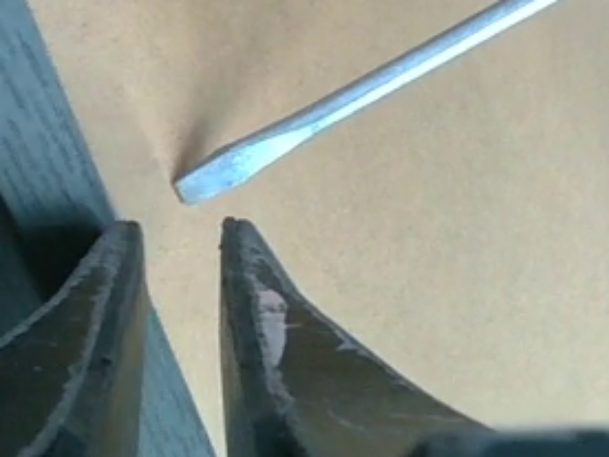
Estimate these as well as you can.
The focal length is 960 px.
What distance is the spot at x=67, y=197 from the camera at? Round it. Looks like 14 centimetres.
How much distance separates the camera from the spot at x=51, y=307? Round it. It's about 10 centimetres away.
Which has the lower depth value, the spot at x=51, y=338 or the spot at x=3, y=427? The spot at x=3, y=427 is closer to the camera.
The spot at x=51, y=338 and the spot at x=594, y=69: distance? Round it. Around 25 centimetres, point to point.
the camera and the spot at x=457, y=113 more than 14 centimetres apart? yes
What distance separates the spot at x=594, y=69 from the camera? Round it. Looks like 31 centimetres.
